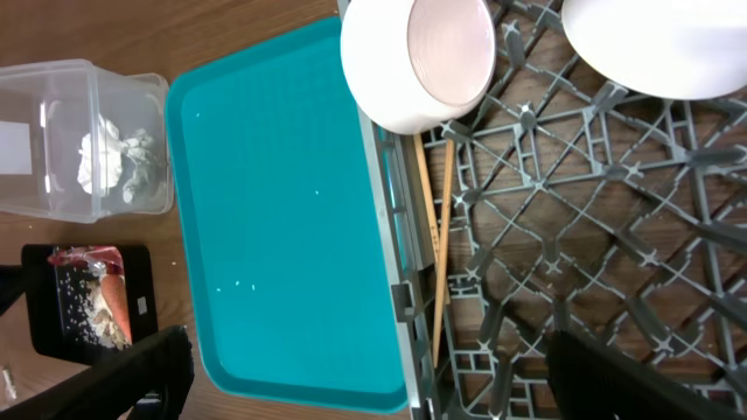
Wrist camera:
Relative to the gripper, how far over to the left or right is the teal tray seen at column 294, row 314?
A) right: 3.5 in
B) left: 3.5 in
B
vertical gripper-frame offset to the white bowl seen at column 418, row 44?
A) up: 2.6 in
B) down: 2.6 in
A
How far laterally do the gripper fingers have to travel to be aligned with the white bowl seen at column 418, row 44?
A) right: 1.1 in
B) left: 1.1 in
A
Forward distance along the tool axis, fingertips to the white bowl seen at column 418, row 44?
A) 3.7 in
B) 14.4 in
C) 7.3 in
C
Measured only along the gripper's pointing direction, how far away from the fingertips is the teal tray?
A) 11.0 in
B) 23.3 in
A
